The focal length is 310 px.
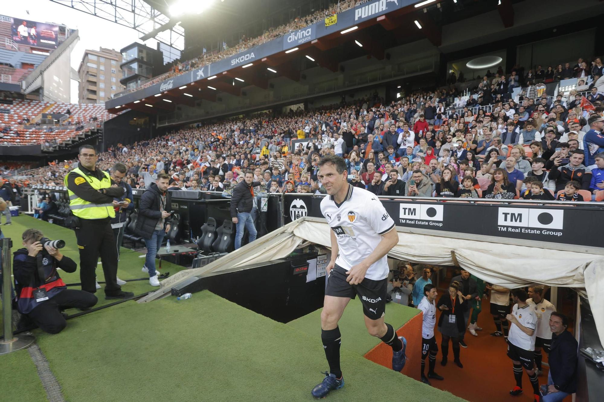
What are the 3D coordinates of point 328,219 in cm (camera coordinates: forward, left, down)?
(263, -22, 15)

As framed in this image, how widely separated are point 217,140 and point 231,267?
56.5 ft

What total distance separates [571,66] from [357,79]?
1171 cm

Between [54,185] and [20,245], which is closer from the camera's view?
[20,245]

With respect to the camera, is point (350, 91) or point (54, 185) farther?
point (350, 91)

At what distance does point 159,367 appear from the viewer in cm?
255

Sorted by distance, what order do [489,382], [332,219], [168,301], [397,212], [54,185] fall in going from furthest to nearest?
[54,185] > [489,382] > [397,212] > [168,301] > [332,219]

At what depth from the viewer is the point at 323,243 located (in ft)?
18.6

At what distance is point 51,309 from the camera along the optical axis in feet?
10.1

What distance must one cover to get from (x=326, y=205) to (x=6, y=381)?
2.74 metres

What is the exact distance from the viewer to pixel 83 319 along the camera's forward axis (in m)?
3.37

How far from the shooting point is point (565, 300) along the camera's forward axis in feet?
26.8

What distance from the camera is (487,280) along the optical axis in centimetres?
409

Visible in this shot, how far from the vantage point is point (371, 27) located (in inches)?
685

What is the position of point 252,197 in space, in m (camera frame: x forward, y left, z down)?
(6.63, 1.05, -0.08)

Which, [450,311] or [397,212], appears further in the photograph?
[450,311]

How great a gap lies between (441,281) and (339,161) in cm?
1068

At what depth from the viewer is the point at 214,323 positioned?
11.0 ft

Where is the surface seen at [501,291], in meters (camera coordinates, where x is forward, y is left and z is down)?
(7.71, -4.90, 2.22)

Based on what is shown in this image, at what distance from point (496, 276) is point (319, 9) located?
936 inches

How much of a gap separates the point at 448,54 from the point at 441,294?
14.0 m

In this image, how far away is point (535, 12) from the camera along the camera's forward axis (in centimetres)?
1449

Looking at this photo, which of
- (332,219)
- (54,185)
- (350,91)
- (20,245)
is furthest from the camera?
(350,91)
